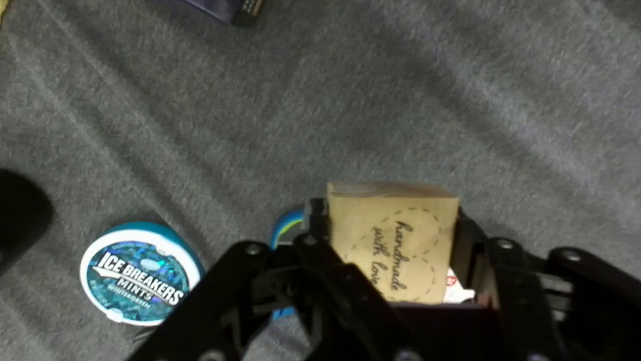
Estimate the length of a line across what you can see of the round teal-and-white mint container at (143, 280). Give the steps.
Physical size ≈ 7.6 cm
Opposite edges: (100, 310), (175, 232)
Size in pixels = √((175 - 100)² + (310 - 232)²) = 108 px
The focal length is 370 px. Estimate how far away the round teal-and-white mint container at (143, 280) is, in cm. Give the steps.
Depth = focal length · physical size / size in pixels = 370 · 7.6 / 108 = 26.0 cm
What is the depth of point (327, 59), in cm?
20.9
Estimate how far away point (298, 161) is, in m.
0.23
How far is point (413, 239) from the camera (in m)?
0.14
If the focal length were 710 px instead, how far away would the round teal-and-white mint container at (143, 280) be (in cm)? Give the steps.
Depth = focal length · physical size / size in pixels = 710 · 7.6 / 108 = 50.0 cm
